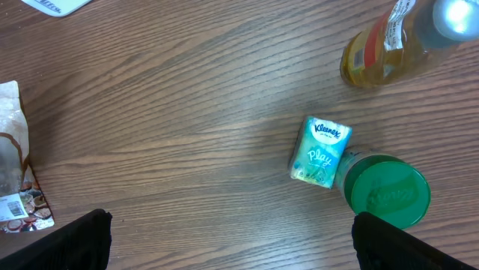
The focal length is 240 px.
Input: How far in front of the end effector tip, along its axis, is the packet @ (x=323, y=137)? Measure in metres. Format: JSON
Output: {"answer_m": 0.169}
Input: Would the hand remain short of the barcode @ (x=16, y=207) following a 0.1 meters forward move along its axis? Format: JSON
Output: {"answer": true}
Input: Relative to where the hand is now, is the green-lidded jar left or right? Format: JSON
Output: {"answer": "right"}
Input: The barcode @ (x=16, y=207) on the left side of the tool? Format: JSON
Output: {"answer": true}
Input: Is the gripper to the left of the packet @ (x=323, y=137) in the image? Format: JSON
Output: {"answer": true}
